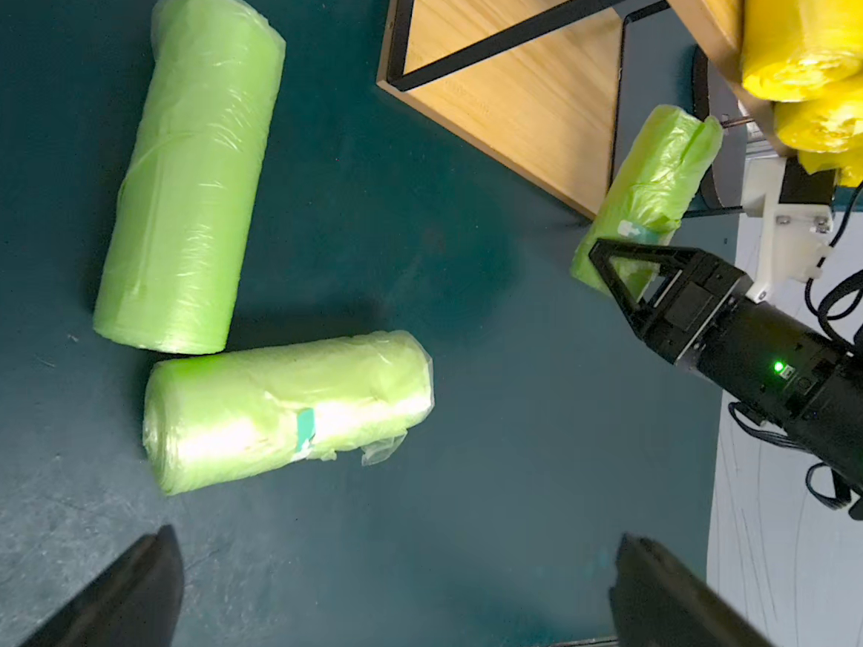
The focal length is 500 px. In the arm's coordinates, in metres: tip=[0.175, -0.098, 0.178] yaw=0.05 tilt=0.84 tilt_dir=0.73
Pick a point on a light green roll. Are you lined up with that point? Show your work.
Light green roll: pixel (241, 412)
Where the gripper would land if it went straight down: (180, 429)
Offset right in the picture ≈ 0.023 m
Offset up in the picture ≈ 0.004 m
Picture right, in the arm's axes = (cos(yaw), sin(yaw)) = (cos(0.05), sin(0.05)) = (0.999, 0.050)
Picture up, in the arm's axes = (-sin(yaw), cos(yaw)) = (-0.050, 0.999)
Move = offset right × picture right + offset up × picture up = 0.023 × (0.999, 0.050) + 0.004 × (-0.050, 0.999) = (0.023, 0.005) m
Goal = tip + move = (0.175, -0.098) + (0.023, 0.005) = (0.198, -0.093) m
Length of the move = √(0.023² + 0.005²) = 0.024 m
Lined up (within 0.02 m)? 0.024 ≥ 0.02, so no
